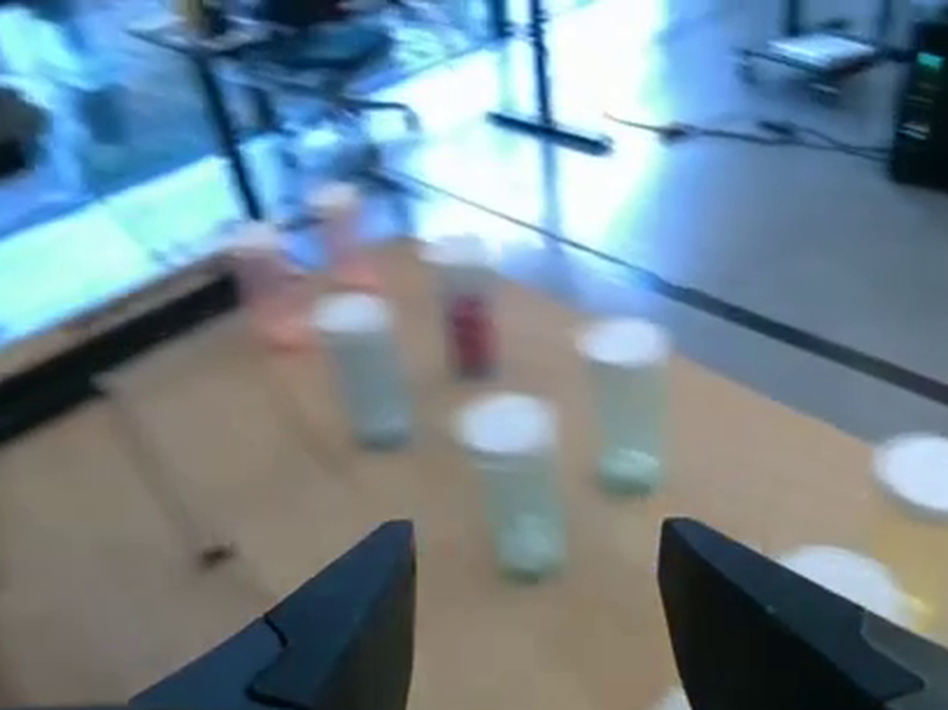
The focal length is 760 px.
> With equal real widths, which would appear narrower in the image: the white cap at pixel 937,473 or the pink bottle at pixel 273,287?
The pink bottle.
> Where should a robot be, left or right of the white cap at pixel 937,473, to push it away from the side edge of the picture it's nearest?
Right.
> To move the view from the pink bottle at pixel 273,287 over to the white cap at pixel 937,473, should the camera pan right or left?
Right.
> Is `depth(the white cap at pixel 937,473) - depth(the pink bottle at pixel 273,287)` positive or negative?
Negative.
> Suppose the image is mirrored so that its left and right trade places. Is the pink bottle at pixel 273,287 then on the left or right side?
Right.
